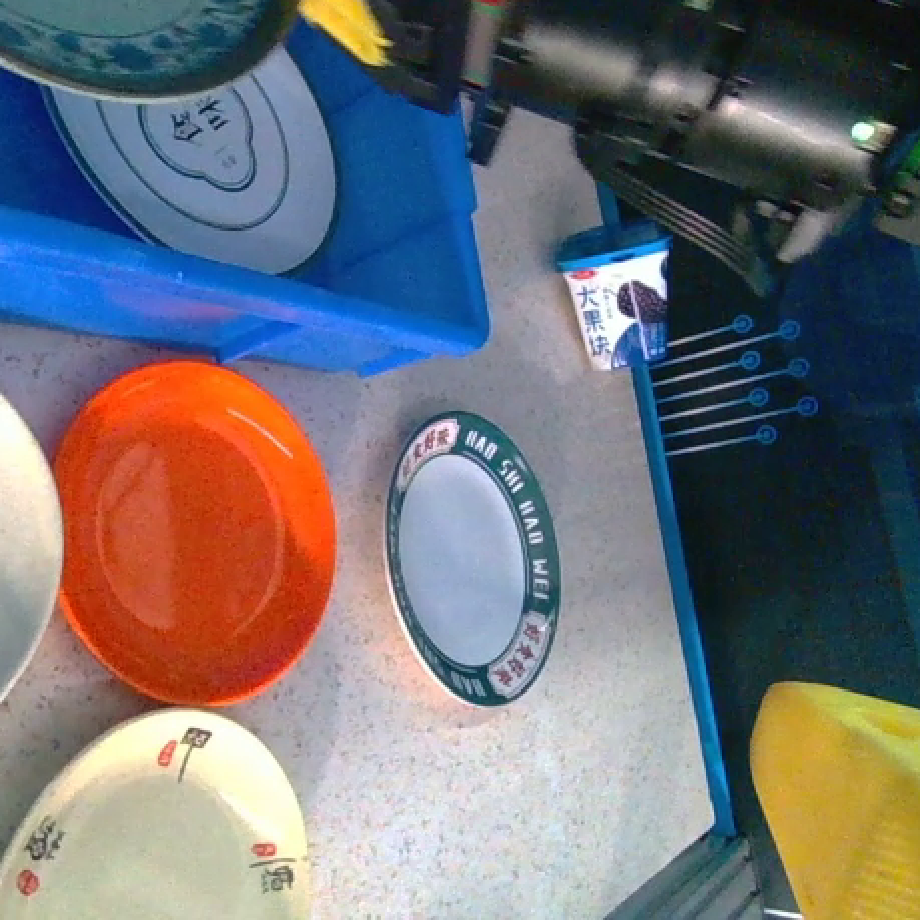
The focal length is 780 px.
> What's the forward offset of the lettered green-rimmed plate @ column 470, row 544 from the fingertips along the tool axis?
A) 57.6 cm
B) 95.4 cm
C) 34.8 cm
C
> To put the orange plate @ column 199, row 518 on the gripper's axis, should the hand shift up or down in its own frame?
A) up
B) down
B
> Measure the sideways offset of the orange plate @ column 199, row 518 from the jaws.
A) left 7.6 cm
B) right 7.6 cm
A
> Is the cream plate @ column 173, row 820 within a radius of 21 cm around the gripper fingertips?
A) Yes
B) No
B
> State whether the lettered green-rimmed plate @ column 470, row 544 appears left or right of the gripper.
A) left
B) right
B
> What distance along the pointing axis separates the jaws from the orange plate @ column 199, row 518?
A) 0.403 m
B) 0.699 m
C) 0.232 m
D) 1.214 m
C
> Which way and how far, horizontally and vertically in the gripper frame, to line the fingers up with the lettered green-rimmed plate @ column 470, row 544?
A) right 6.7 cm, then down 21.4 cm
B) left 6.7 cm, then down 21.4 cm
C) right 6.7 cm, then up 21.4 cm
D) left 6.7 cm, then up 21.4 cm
A
